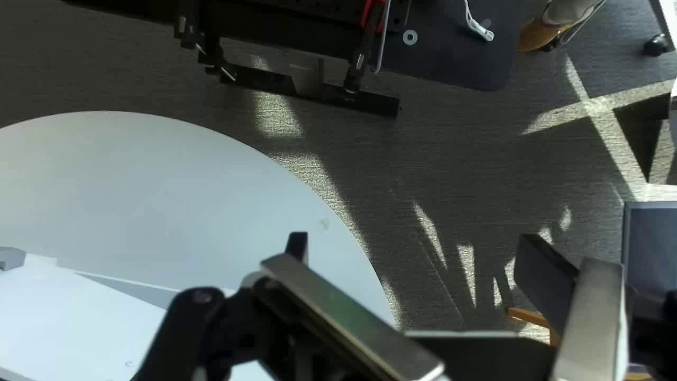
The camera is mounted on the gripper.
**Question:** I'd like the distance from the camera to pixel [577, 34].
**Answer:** 1.388 m

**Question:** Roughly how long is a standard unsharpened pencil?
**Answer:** About 19 centimetres (7.5 inches).

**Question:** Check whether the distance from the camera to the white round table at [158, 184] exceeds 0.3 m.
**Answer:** Yes

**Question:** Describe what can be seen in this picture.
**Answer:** A gripper is held above a round white table and a dark carpeted floor with patches of sunlight, with black equipment and part of a person's shoe near the top.

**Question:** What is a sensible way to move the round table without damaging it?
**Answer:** Clear the top, then lift it with two people.

